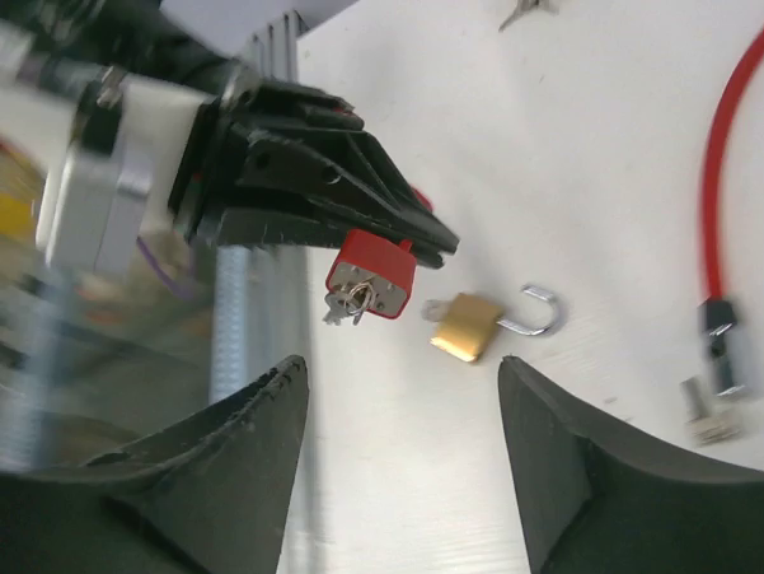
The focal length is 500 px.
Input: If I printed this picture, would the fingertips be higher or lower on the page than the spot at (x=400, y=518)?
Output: higher
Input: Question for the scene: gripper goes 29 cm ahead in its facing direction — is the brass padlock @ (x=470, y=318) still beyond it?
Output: no
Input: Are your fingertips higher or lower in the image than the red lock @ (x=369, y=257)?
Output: lower
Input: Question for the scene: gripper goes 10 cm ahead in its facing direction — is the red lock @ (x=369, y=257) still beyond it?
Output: no
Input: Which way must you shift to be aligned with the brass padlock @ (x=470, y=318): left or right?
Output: right
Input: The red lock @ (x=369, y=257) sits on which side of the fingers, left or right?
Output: left
